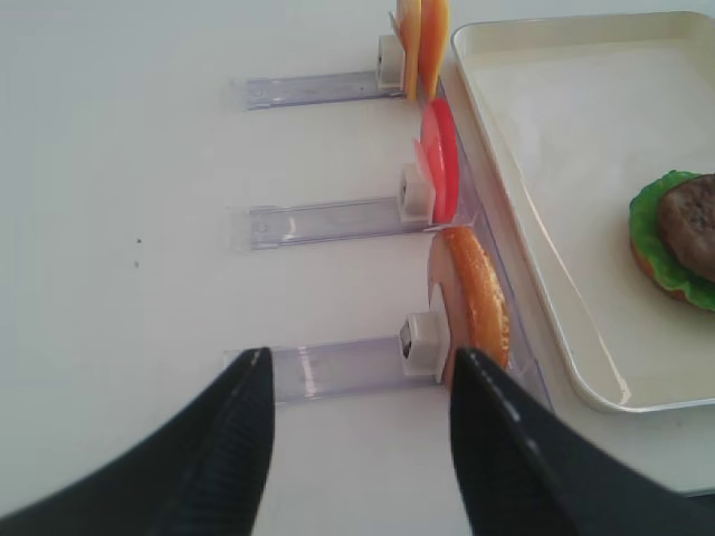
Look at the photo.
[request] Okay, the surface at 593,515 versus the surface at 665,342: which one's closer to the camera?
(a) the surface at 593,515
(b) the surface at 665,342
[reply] a
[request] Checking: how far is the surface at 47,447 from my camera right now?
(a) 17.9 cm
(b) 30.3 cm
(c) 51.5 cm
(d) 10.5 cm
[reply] b
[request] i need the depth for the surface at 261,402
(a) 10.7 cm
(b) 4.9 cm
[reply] a
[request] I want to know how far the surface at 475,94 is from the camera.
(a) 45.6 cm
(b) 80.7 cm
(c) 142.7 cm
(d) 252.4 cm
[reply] a
